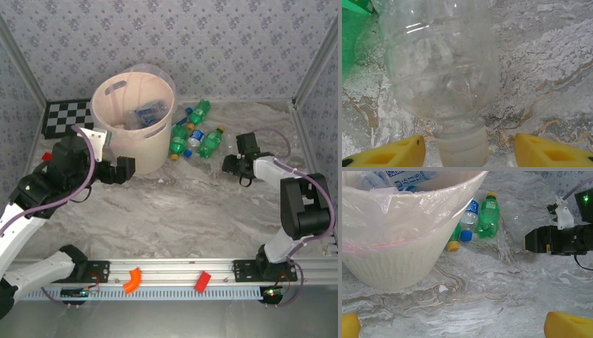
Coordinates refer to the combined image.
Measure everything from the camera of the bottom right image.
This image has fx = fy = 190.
Query: The green bottle seen at (488, 218), left of the hand or right of it?
Result: Right
Query: Quick one: depth of the green bottle seen at (488, 218)?
Result: 0.505 metres
